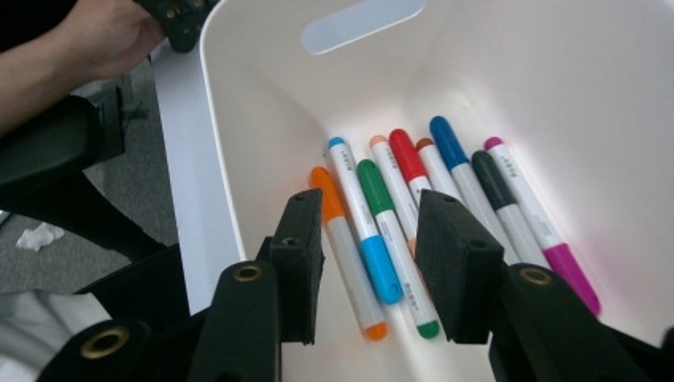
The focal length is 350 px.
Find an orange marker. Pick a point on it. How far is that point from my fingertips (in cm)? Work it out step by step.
Where the fingertips would meet: pixel (364, 211), depth ≈ 11.2 cm
Orange marker: pixel (352, 269), depth ≈ 24.1 cm
Ahead = object depth - fingertip depth = 24.1 - 11.2 = 12.9 cm
Right of the fingertips ≈ 0.2 cm
Down from the fingertips ≈ 4.8 cm
Distance = sqrt(ahead^2 + right^2 + down^2) = sqrt(12.9^2 + 0.2^2 + 4.8^2) = 13.8 cm
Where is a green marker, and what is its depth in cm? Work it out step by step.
Pixel: (380, 202)
Edge pixels: (363, 162), (432, 336)
Size in the image = sqrt((432 - 363)^2 + (336 - 162)^2) = 187 px
Physical size ≈ 13.1 cm
Depth = focal length * physical size / size in the image = 350 * 13.1 / 187 = 24.5 cm
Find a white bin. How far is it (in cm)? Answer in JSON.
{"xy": [541, 74], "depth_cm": 21.2}
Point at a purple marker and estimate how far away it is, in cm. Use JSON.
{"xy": [558, 253], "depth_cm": 22.1}
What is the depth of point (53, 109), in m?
0.33
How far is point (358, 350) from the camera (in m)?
0.22
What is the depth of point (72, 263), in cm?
108.8
